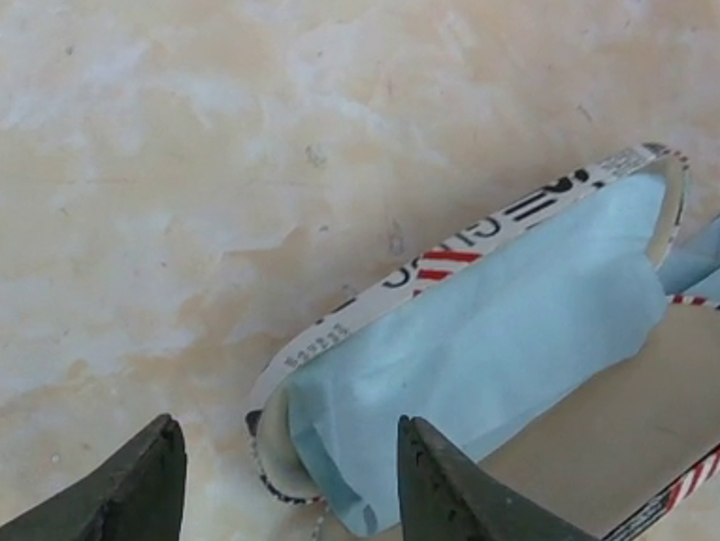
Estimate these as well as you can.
Point x=232, y=200 and the light-blue cloth near x=485, y=342 are 91mm apart.
The light-blue cloth near x=485, y=342 lies at roughly 235mm from the camera.
The range from the camera to point x=44, y=10 is 226mm.
